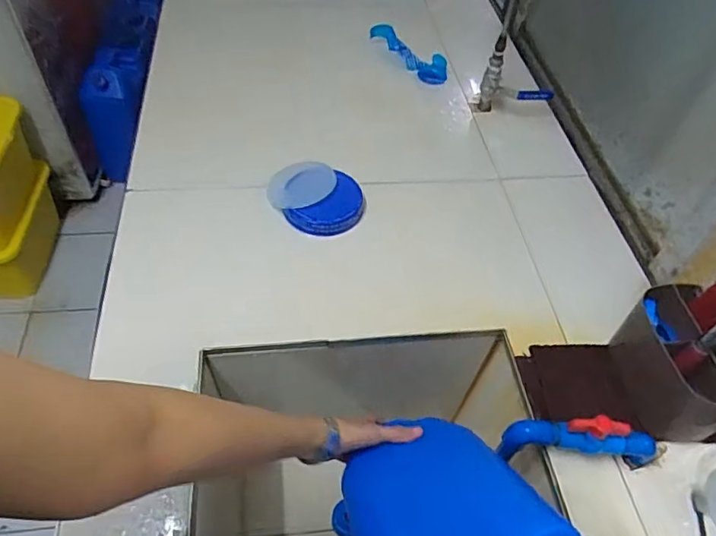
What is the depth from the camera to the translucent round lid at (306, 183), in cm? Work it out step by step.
Opposite edges: (266, 194), (336, 176)
True span parallel to the image plane ≈ 10.9 cm
Span in pixels = √((336 - 266)² + (194 - 176)²) = 72 px
Focal length ≈ 540 px
Depth = focal length · true span / span in pixels = 540 · 10.9 / 72 = 81.8 cm
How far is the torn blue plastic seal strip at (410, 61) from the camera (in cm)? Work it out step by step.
Opposite edges: (369, 32), (447, 77)
True span parallel to the image plane ≈ 18.0 cm
Span in pixels = √((447 - 369)² + (77 - 32)²) = 90 px
Depth = focal length · true span / span in pixels = 540 · 18.0 / 90 = 108.0 cm
